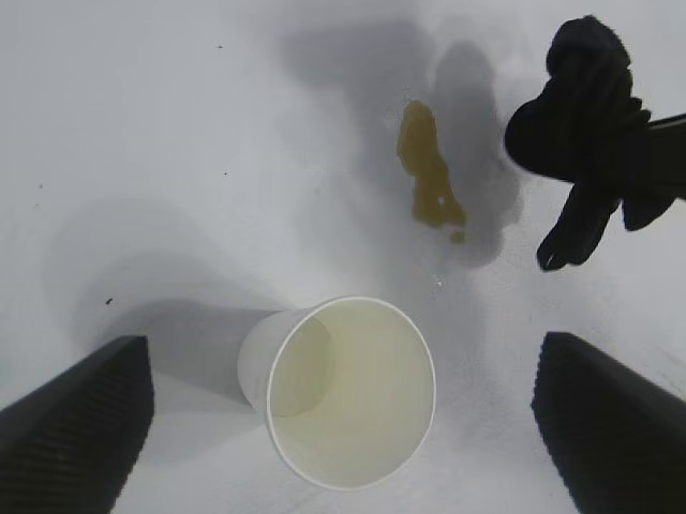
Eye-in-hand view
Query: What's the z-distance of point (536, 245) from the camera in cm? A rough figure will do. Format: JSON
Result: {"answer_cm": 33}
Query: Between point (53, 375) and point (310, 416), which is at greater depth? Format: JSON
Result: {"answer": "point (310, 416)"}
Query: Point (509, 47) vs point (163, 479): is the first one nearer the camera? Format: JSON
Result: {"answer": false}
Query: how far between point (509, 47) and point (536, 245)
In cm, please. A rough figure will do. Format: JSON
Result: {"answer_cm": 12}
